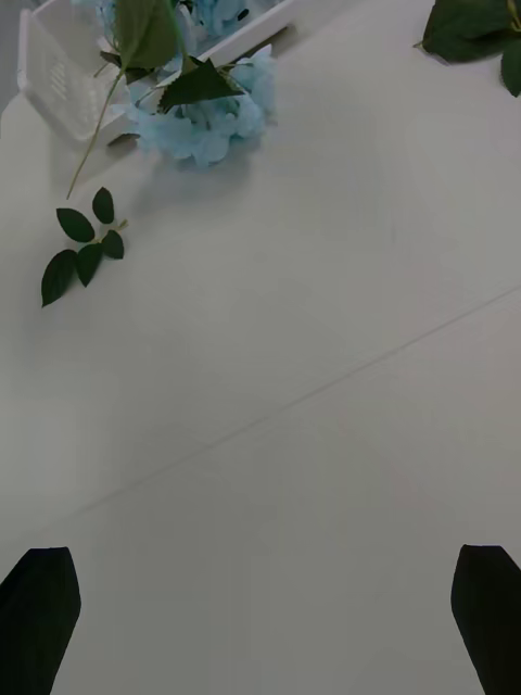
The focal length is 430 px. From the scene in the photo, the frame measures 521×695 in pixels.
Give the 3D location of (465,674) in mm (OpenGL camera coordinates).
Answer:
(107, -167, -216)

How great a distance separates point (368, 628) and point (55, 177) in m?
0.673

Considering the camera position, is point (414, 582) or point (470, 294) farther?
point (470, 294)

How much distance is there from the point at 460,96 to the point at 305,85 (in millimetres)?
178

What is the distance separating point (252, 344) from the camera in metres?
0.357

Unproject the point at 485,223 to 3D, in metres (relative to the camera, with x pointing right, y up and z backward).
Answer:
(0.174, 0.095, -0.319)

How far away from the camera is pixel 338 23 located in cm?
51.0

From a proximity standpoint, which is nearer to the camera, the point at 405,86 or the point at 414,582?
the point at 414,582

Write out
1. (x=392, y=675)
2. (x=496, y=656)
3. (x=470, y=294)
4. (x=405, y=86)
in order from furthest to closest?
(x=405, y=86), (x=470, y=294), (x=392, y=675), (x=496, y=656)

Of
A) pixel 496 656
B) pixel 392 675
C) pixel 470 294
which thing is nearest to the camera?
pixel 496 656

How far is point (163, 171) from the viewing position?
1.712 feet

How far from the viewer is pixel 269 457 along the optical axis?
1.011 feet

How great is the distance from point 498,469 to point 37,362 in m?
0.439

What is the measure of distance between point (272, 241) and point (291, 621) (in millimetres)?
301

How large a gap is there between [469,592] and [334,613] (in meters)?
0.190

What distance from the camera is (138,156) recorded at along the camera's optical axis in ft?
1.838

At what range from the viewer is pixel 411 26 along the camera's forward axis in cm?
45.3

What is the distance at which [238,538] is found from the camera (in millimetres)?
292

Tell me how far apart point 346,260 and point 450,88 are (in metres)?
0.201

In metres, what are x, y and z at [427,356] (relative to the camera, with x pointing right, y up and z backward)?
(0.119, -0.005, -0.294)

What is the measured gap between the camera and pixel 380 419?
28.8cm

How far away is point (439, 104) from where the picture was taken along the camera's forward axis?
0.389 m

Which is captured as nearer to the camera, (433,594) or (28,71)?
(433,594)
